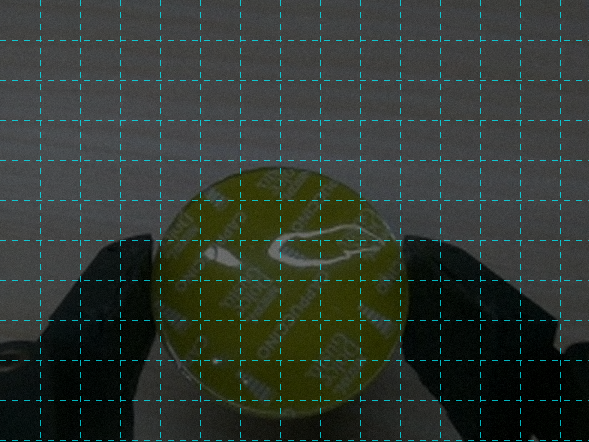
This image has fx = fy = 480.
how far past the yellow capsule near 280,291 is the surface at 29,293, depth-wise 50 mm
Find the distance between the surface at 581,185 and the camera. 160 mm
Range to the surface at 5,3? 174 mm
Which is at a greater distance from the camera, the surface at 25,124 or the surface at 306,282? the surface at 25,124
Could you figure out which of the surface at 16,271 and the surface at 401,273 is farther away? the surface at 16,271
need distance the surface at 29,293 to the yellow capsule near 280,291 91 mm
